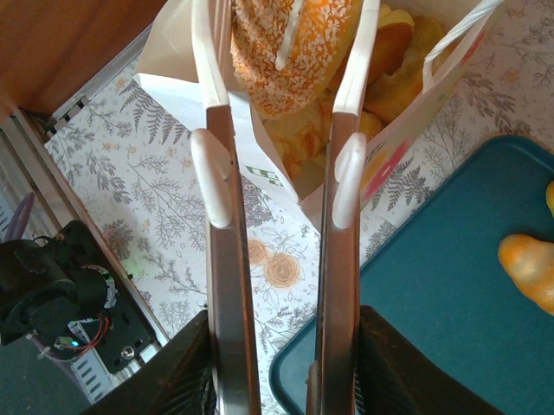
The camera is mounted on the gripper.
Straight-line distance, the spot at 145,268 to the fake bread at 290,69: 36.4 cm.
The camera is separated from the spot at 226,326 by 7.7 cm.
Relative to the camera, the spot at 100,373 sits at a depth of 41.3 cm.
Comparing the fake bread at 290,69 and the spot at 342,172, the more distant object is the fake bread at 290,69.
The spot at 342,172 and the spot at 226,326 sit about 4.5 cm from each other.
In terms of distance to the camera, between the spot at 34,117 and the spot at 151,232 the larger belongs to the spot at 34,117.
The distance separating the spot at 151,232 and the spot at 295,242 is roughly 19.0 cm.
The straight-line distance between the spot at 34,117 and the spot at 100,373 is 40.8 cm.
